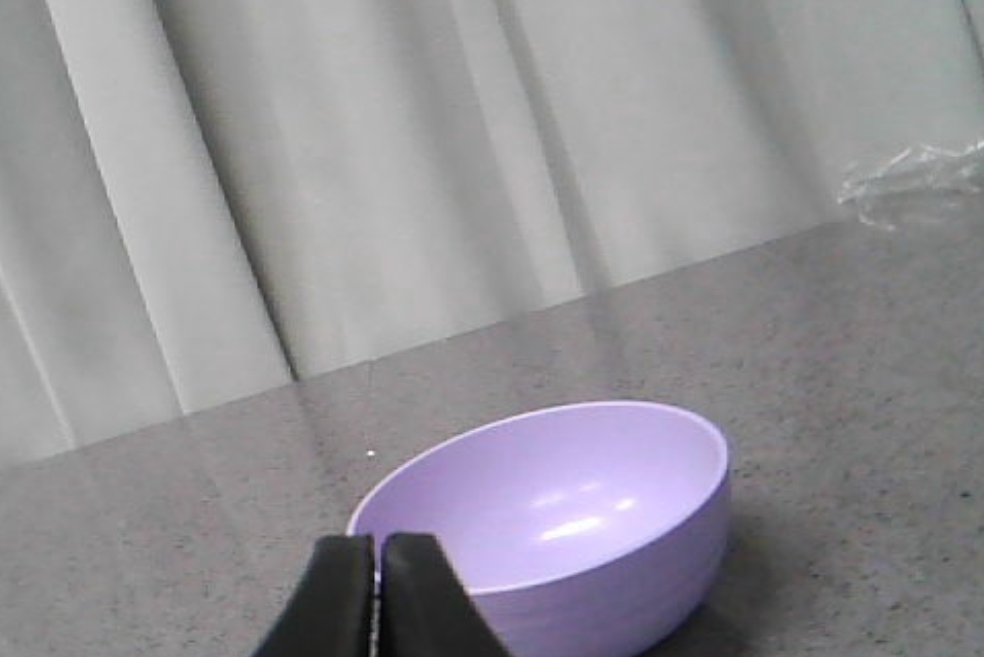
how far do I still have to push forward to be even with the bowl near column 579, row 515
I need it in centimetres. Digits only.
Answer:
24.5
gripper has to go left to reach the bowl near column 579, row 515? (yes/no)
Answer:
No
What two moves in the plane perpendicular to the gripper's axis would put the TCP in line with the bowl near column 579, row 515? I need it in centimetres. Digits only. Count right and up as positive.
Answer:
[7.9, -13.0]
